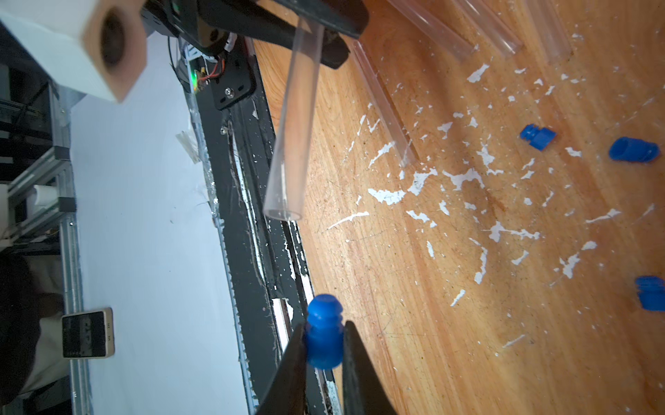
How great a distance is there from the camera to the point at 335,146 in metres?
0.28

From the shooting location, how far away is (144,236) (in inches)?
15.76

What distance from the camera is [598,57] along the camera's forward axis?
19.4 centimetres

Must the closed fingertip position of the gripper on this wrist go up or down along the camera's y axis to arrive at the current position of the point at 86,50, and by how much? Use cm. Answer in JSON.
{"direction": "up", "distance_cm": 9.1}

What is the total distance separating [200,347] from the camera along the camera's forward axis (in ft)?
1.11

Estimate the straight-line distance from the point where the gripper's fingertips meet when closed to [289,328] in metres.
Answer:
0.22

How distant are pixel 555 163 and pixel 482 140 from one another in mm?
58

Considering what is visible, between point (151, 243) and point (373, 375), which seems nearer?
point (373, 375)

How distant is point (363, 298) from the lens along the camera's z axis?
0.834 feet

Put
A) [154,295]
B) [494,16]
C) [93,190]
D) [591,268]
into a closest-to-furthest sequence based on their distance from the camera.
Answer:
[591,268] → [494,16] → [154,295] → [93,190]

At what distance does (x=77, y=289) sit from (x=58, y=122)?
36.9cm

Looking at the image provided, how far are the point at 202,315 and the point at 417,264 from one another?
30.6 centimetres

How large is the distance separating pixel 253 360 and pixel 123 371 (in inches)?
11.16

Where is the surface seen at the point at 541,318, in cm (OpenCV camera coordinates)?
(18.3, 9.2, 19.7)

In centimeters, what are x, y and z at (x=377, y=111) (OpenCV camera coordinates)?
(5.8, -9.5, 26.0)

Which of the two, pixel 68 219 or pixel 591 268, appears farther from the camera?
pixel 68 219

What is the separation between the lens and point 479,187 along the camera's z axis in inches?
8.66

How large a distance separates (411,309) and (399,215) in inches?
3.53

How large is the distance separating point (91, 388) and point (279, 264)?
1.539ft

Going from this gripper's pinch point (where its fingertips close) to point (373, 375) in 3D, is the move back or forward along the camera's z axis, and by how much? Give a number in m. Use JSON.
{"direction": "back", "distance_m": 0.027}

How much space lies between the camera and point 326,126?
0.932 feet

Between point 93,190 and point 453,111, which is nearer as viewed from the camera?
point 453,111

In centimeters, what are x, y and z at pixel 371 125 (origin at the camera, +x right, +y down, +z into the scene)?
(5.2, -8.1, 26.3)

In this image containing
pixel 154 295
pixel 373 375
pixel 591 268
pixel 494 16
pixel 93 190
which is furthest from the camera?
pixel 93 190

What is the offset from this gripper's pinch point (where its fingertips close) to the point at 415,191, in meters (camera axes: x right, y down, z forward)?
(0.093, -0.061, 0.146)

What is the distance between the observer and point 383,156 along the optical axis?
256 millimetres

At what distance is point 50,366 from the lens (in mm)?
523
